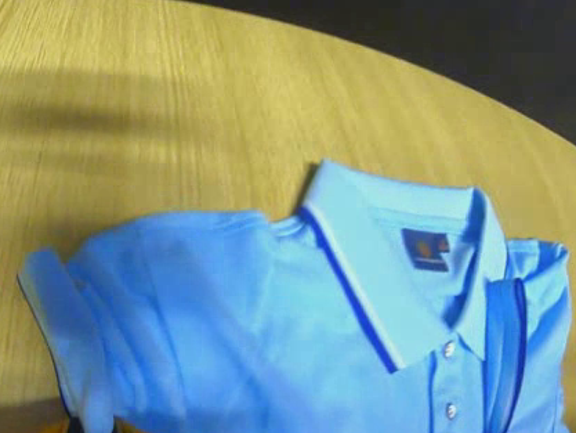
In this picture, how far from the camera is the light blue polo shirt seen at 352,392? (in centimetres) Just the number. 19.0
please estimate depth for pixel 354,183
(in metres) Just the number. 0.256
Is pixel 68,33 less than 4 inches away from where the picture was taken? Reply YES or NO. NO
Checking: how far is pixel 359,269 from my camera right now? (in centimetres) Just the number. 22.3
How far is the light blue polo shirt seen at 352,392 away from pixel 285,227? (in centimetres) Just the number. 9.4
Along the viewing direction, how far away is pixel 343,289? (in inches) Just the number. 8.5
